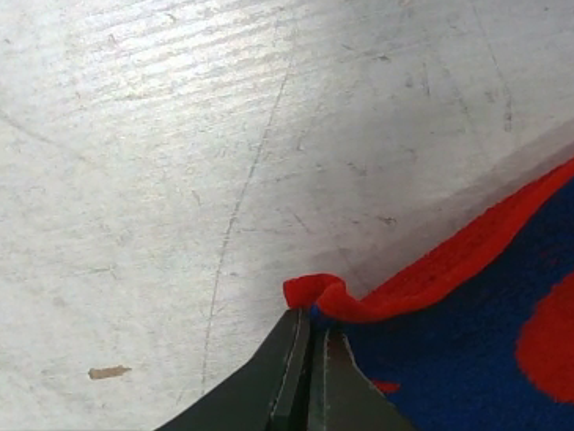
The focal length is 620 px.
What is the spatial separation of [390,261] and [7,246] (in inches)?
4.02

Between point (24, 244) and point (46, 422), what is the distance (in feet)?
0.184

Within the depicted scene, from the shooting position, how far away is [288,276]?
164 mm

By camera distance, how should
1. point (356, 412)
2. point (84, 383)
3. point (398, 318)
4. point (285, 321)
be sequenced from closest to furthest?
point (356, 412)
point (285, 321)
point (398, 318)
point (84, 383)

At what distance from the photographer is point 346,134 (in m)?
0.152

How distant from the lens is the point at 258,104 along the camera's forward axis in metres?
0.152

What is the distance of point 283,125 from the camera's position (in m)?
0.153

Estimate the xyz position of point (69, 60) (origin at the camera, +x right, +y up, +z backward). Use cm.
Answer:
(-5.1, 3.7, -15.4)

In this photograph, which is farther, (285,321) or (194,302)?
(194,302)

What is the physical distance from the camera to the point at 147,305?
0.560 ft

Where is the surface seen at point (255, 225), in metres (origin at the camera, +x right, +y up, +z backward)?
(-0.008, -0.003, -0.161)

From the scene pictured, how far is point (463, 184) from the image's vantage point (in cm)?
15.2

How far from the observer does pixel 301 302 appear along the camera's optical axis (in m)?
0.149

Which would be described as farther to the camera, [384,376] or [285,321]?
[384,376]

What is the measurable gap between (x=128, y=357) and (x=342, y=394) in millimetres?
100

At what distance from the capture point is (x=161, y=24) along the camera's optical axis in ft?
0.490

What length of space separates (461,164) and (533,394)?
68 mm

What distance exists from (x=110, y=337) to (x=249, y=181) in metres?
0.061

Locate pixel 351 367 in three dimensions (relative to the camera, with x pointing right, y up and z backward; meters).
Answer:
(0.011, -0.026, -0.104)

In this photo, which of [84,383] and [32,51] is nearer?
[32,51]

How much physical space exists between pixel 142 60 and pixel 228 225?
0.045 meters

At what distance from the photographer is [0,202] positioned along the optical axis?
0.166 m

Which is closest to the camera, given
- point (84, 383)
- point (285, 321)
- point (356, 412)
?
point (356, 412)
